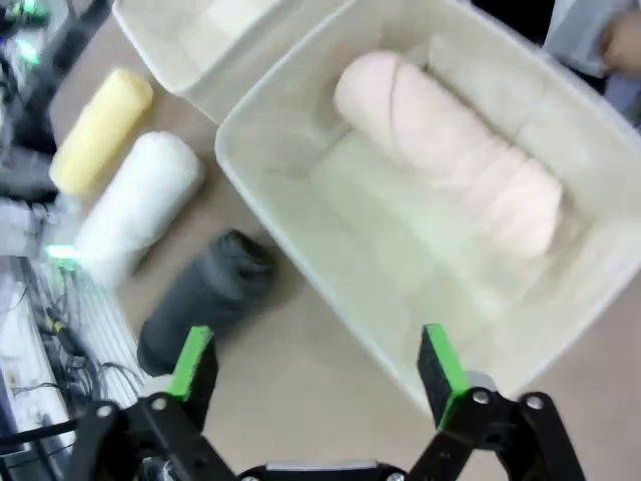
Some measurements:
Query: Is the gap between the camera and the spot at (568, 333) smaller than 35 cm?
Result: yes
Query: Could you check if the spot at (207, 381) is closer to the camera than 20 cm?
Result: yes
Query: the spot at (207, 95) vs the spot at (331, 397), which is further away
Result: spot at (331, 397)
